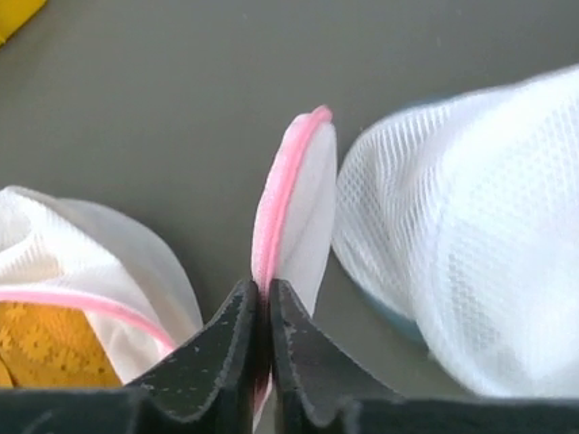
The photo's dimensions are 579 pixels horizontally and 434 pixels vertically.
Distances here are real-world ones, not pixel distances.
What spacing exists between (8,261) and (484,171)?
0.704ft

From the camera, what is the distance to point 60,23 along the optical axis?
392 millimetres

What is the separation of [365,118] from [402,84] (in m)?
0.03

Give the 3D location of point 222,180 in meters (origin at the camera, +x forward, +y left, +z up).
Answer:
(0.338, 0.043, 0.023)

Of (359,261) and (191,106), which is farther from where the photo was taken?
(191,106)

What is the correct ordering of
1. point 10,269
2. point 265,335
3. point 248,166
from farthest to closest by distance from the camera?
point 248,166
point 10,269
point 265,335

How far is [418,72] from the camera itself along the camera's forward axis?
346 mm

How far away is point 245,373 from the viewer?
83mm

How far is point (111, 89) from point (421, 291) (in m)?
0.26

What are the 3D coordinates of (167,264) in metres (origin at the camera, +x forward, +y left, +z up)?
(0.303, 0.070, -0.027)

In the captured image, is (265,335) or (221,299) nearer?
(265,335)

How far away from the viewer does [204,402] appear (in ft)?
0.22

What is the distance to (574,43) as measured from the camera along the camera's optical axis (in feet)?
1.11

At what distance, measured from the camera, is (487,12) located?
35.4 centimetres

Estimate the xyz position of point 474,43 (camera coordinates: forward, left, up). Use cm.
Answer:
(34.8, -12.0, 11.3)

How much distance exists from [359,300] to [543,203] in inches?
4.82

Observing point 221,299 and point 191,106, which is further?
point 191,106

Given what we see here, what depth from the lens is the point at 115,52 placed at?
1.242 ft

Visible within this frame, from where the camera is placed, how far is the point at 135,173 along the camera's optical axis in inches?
13.66

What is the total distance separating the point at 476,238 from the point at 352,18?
0.21 meters

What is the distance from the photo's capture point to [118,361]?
22.7cm

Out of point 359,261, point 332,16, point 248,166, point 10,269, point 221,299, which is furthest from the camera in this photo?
point 332,16

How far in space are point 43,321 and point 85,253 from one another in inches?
1.62
